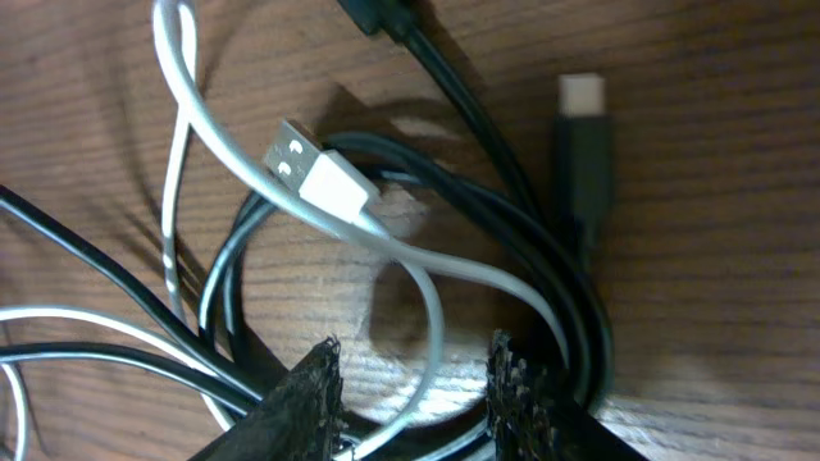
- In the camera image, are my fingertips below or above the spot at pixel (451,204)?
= below
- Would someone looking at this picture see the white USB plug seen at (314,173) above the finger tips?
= yes
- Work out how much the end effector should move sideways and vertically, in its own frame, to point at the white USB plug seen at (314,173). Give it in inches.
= left by 0.8, up by 1.7
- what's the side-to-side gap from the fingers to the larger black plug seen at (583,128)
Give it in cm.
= right by 3.5
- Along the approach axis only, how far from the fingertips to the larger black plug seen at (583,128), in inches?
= 0.4
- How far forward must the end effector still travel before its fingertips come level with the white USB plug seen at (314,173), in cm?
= 1.7
